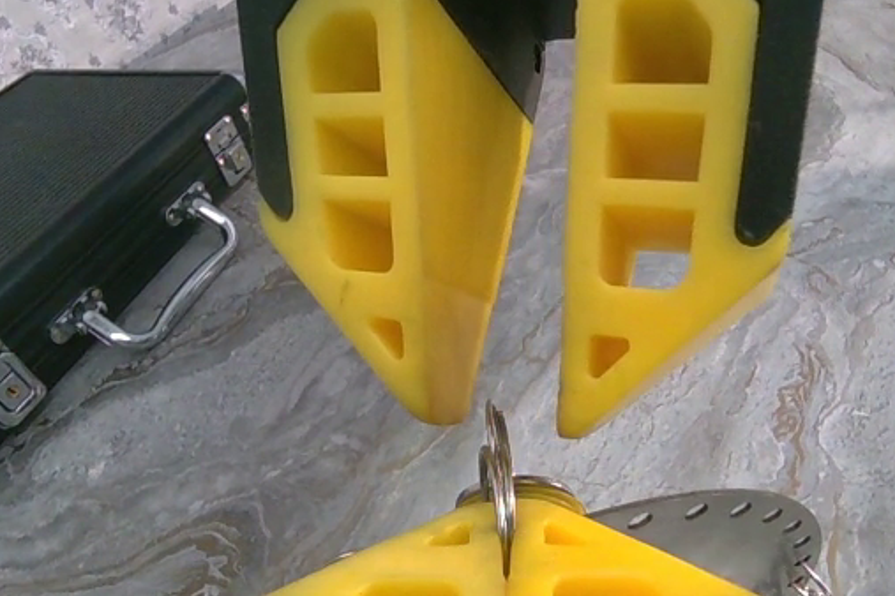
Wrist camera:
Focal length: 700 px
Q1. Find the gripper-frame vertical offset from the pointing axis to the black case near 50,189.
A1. Down by 4.6 centimetres.

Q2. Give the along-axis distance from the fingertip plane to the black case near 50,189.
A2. Roughly 29.6 centimetres.

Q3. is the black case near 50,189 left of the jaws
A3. yes

